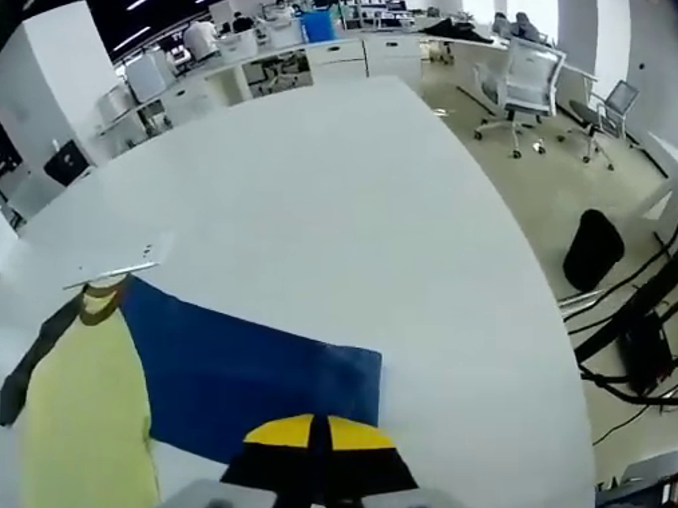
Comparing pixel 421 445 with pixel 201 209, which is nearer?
pixel 421 445

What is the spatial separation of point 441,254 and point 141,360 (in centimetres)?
33.3

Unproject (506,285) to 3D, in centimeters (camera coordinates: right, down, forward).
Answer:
(16.2, 2.6, 23.6)

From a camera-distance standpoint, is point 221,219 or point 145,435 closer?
point 145,435

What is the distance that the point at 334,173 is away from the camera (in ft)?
1.262

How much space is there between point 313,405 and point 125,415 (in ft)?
0.669

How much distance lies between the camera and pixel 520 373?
0.595 feet

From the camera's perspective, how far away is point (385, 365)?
20.7 centimetres

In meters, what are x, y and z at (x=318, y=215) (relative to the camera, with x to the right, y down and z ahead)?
(-0.023, -0.045, 0.330)

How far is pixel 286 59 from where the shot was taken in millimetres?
3450

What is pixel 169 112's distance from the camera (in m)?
1.713

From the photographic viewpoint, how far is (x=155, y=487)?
0.142 m

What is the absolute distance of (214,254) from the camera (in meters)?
0.316

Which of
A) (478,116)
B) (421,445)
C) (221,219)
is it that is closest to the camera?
(421,445)

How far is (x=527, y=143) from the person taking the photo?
172.7 centimetres

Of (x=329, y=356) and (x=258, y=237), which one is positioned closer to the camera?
(x=329, y=356)

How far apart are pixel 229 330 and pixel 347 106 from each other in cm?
52.0

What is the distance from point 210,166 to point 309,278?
35.2cm

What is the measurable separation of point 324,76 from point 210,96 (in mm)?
853

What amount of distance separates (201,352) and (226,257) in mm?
119

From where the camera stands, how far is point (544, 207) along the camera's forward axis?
1.284m

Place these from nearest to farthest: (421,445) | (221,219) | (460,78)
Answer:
(421,445) < (221,219) < (460,78)

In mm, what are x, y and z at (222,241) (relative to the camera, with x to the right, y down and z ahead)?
(-143, -18, 328)
